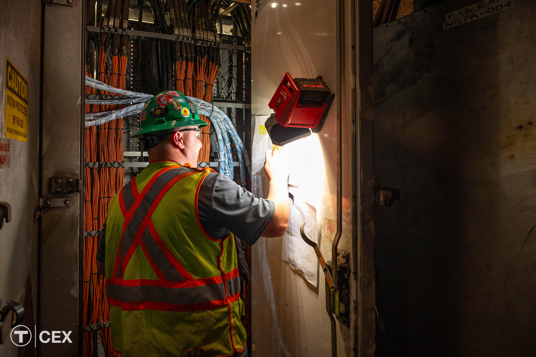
How wide does the gray t-shirt sleeve near (232, 210) measure?
Answer:
0.22 m.
Roughly how long would you say the metal door latch near (341, 280) is?
Answer:
0.39 m.
How long is it, the white paper document near (297, 244)?
Answer:
0.37 m.
